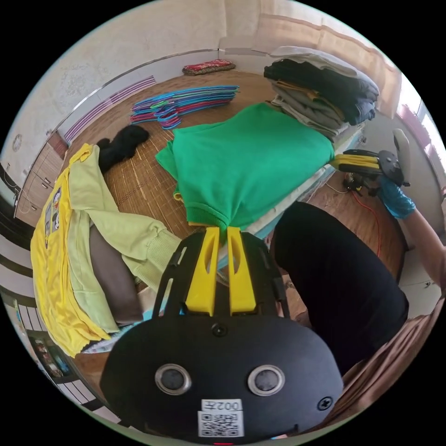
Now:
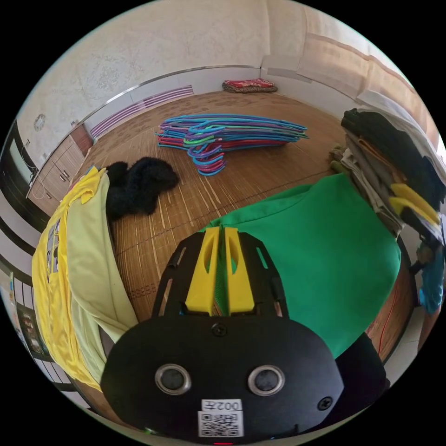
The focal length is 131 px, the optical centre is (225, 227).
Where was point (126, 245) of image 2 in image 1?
[114, 180]
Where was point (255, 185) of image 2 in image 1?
hidden
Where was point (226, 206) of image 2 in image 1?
hidden
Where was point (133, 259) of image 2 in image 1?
[119, 184]
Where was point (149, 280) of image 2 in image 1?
[131, 189]
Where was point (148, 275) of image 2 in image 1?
[131, 186]
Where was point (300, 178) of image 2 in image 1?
hidden
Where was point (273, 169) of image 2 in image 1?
[216, 116]
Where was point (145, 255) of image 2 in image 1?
[128, 178]
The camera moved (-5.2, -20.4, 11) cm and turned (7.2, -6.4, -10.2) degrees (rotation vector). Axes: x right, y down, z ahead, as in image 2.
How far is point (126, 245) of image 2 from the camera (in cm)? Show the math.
Match in image 1: (114, 180)
Lens distortion: too large to triangulate
Depth by eye ≈ 25.3 cm
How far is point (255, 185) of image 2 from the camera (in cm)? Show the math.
Match in image 1: hidden, so can't triangulate
Depth by eye ≈ 31.0 cm
